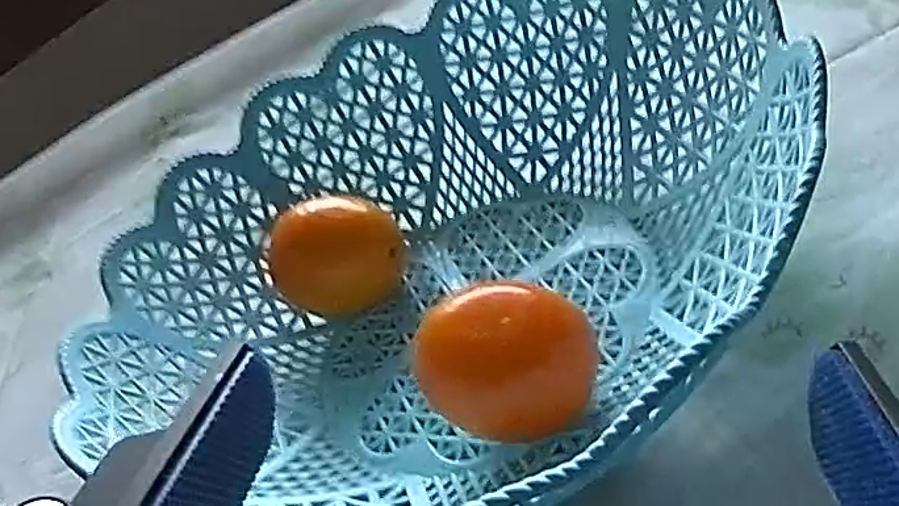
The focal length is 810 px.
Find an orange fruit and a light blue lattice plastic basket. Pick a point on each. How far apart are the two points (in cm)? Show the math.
Orange fruit: at (502, 358), depth ≈ 16.9 cm
Light blue lattice plastic basket: at (619, 143), depth ≈ 25.0 cm
Gap in the image plane ≈ 5.7 cm
Depth gap = 25.0 − 16.9 = 8.1 cm
Total distance = √(gap in the image plane² + depth gap²) = √(5.7² + 8.1²) = 9.9 cm
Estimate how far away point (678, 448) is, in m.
0.165
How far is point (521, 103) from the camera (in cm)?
27.6
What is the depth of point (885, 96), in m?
0.231
